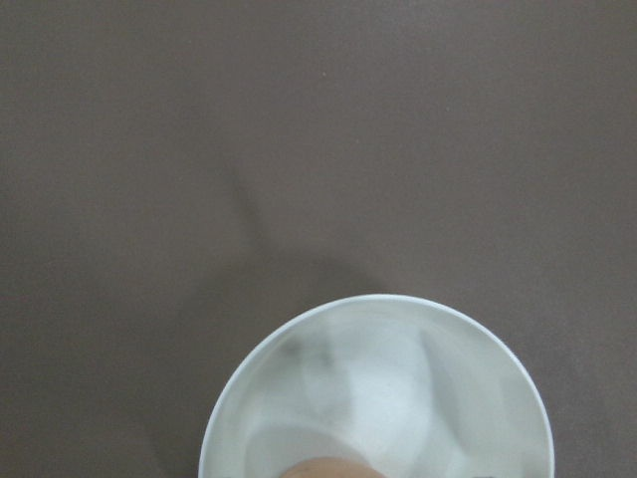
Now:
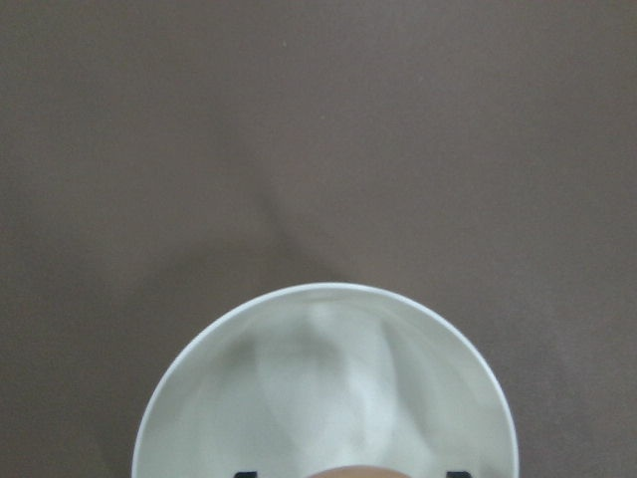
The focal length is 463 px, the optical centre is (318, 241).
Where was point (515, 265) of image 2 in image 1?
[533, 282]
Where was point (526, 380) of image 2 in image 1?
[542, 389]
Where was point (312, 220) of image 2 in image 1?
[348, 238]
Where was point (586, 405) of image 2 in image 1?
[598, 413]
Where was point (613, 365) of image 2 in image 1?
[622, 376]
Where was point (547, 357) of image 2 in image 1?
[563, 367]
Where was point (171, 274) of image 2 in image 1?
[218, 286]
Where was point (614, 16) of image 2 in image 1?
out of view
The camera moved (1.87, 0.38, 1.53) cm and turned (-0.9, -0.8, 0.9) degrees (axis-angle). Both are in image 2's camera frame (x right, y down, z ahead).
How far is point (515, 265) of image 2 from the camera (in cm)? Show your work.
Same point in image 1: (533, 282)
Lens distortion: small
With the camera's turn undone = (533, 282) rotated by (0.9, 0.8, -0.9) degrees = (541, 271)
Disparity in x = 541 - 515 = 26 px
Pixels from centre = 541 - 318 = 223 px
Depth = (focal length * move right - pixels from centre * move ahead) / disparity = (463 * 1.87 - 223 * 1.53) / 26 = (865.81 - 341.19) / 26 = 524.62 / 26 = 20.2 cm
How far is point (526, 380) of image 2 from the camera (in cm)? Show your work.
Same point in image 1: (542, 389)
Lens distortion: small
With the camera's turn undone = (542, 389) rotated by (0.9, 0.8, -0.9) degrees = (551, 378)
Disparity in x = 551 - 526 = 25 px
Pixels from centre = 551 - 318 = 233 px
Depth = (focal length * move right - pixels from centre * move ahead) / disparity = (463 * 1.87 - 233 * 1.53) / 25 = (865.81 - 356.49) / 25 = 509.32 / 25 = 20.4 cm
